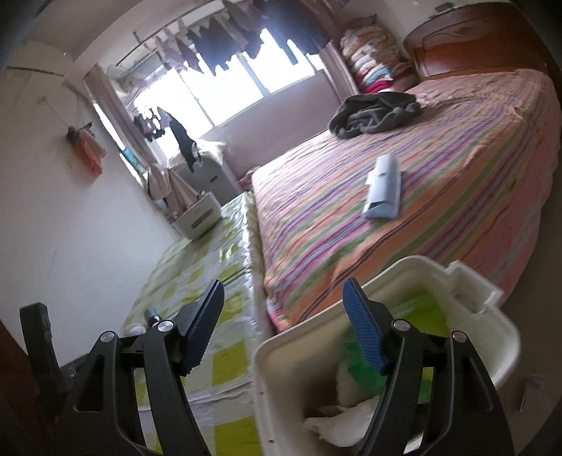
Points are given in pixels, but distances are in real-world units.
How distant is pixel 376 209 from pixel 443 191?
0.12 m

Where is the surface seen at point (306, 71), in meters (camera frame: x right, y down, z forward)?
(0.329, -2.125, 2.300)

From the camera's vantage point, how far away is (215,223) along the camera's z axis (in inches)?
33.52

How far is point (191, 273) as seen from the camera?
0.56 m

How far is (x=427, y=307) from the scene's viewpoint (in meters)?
0.18

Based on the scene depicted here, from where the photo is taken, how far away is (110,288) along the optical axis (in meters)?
0.76

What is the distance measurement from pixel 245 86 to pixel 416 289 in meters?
2.88

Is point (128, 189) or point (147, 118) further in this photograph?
point (147, 118)

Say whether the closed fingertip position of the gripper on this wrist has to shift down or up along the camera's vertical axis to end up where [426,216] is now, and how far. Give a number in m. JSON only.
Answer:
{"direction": "up", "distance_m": 0.055}

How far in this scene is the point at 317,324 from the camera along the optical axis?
0.20 meters

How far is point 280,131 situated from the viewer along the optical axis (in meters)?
2.53

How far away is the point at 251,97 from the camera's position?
92.66 inches

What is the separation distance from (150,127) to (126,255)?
1.21m

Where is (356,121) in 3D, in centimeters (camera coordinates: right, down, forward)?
(30.9, -45.3, 78.3)

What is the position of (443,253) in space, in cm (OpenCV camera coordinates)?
(22.7, 3.3, 24.1)

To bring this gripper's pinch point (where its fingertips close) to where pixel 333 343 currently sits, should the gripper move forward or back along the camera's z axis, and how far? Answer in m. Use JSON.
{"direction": "forward", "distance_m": 0.080}

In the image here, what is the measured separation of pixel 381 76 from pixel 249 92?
161.1 centimetres

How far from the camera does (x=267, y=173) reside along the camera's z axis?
3.740 ft

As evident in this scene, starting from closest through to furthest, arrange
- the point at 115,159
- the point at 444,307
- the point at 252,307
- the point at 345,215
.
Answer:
the point at 444,307
the point at 252,307
the point at 345,215
the point at 115,159

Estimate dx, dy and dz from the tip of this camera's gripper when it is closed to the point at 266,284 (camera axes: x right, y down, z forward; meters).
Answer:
(-0.030, 0.062, 0.254)

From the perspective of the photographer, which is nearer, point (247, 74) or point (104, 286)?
point (104, 286)

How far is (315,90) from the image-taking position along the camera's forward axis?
2377mm

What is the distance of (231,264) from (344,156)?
449 millimetres

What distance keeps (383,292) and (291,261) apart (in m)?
0.17

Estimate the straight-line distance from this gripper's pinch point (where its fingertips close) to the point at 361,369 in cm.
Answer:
14.8

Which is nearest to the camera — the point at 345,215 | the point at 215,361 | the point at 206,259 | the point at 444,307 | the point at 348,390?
the point at 444,307
